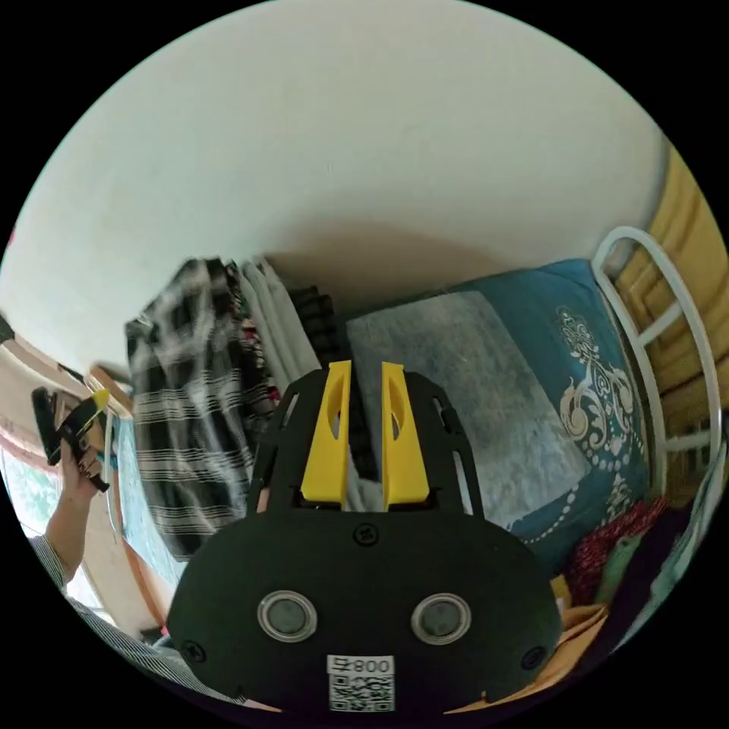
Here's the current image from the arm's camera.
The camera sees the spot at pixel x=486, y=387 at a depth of 0.317 meters.
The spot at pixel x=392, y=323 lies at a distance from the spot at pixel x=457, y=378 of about 0.151 meters.
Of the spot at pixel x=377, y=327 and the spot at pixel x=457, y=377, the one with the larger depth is the spot at pixel x=377, y=327.
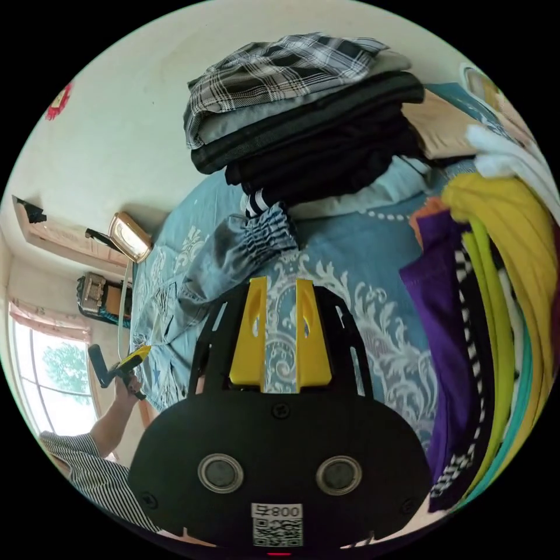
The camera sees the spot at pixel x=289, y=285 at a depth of 0.302 meters.
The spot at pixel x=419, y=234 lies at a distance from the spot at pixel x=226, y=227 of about 0.332 meters.
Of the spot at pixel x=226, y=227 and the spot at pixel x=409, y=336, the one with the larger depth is the spot at pixel x=226, y=227.
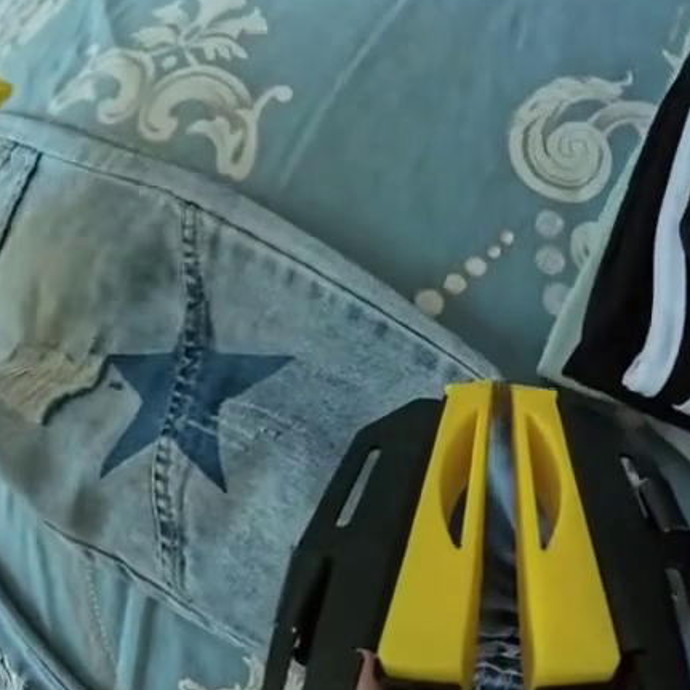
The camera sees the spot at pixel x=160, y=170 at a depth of 0.301 meters.
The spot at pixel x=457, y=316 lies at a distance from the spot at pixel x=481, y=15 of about 0.233 meters.
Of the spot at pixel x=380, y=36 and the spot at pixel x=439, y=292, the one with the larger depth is the spot at pixel x=380, y=36.
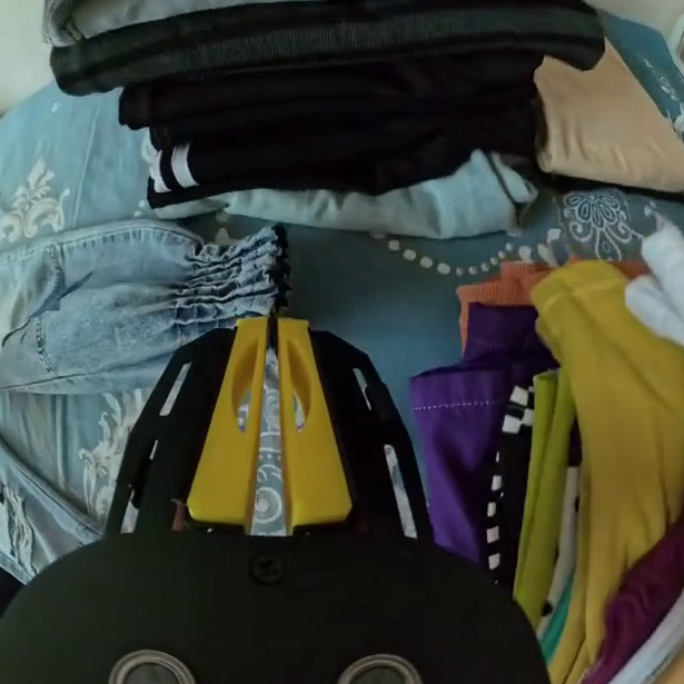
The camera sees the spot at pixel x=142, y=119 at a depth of 0.159 meters.
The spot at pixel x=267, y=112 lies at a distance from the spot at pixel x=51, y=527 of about 0.561 meters.
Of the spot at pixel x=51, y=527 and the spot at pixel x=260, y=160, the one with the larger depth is the spot at pixel x=51, y=527.
